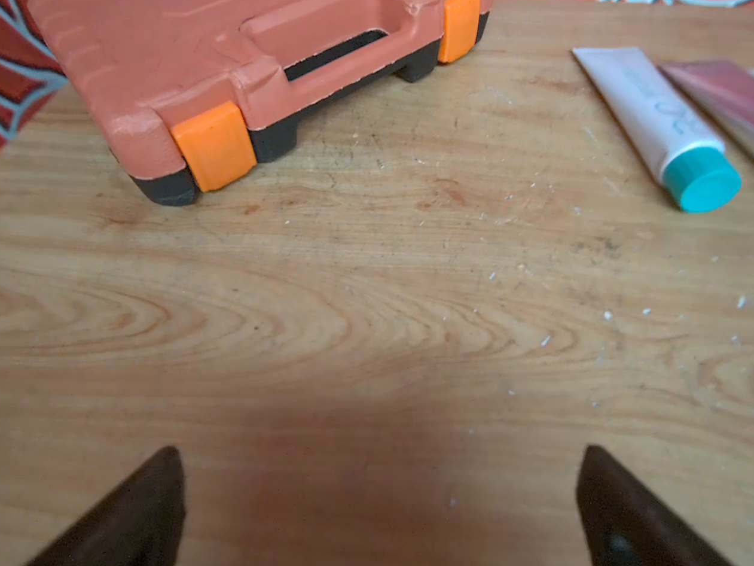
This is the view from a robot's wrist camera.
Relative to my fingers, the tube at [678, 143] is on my right.
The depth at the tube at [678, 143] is 21.7 centimetres.
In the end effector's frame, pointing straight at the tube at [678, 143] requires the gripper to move up.
